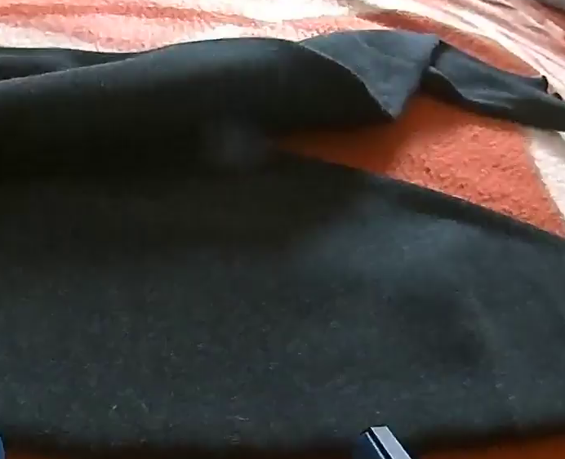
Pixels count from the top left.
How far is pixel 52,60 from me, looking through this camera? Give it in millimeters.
238 mm.

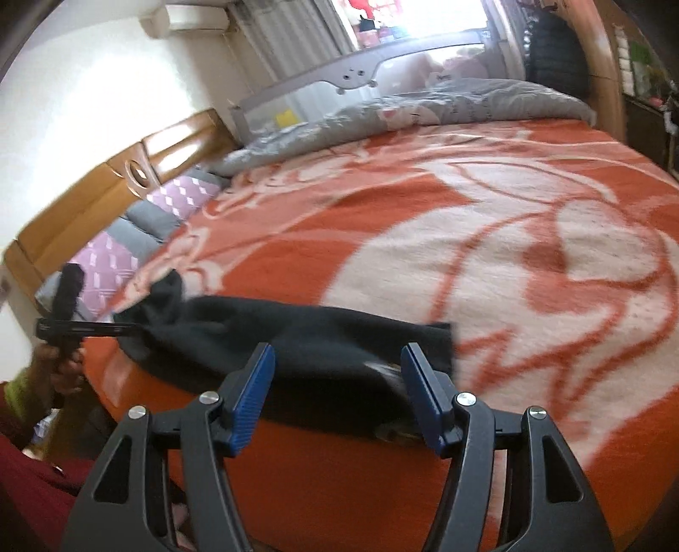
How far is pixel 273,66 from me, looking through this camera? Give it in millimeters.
1834 mm.

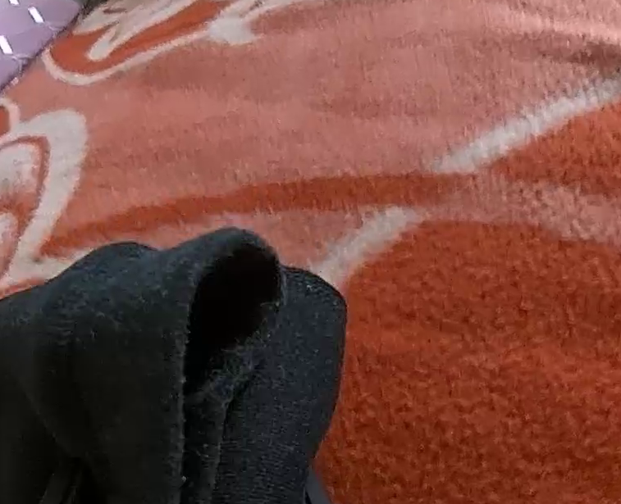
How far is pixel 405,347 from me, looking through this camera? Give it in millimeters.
189 mm.

